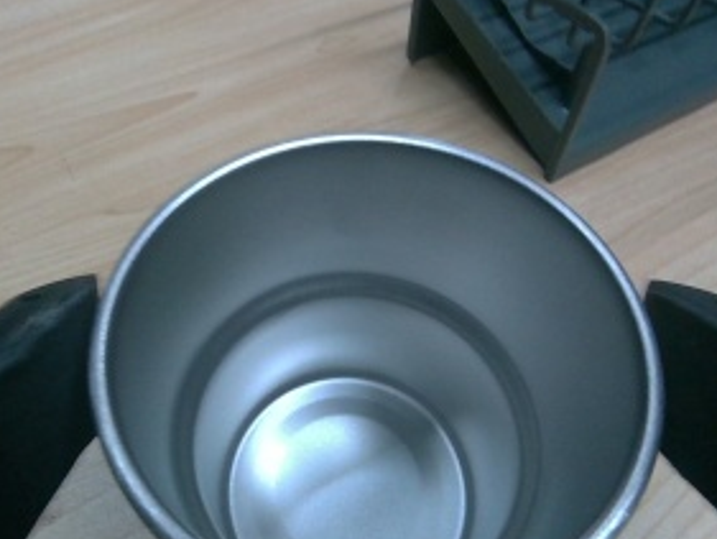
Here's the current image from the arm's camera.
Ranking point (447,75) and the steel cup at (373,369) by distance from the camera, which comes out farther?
point (447,75)
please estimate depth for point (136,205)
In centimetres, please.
20.0 centimetres
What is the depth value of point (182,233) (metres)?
0.087 metres
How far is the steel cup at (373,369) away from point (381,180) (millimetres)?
46 millimetres
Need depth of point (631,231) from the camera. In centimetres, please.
20.6 centimetres
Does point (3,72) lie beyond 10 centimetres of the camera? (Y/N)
Y
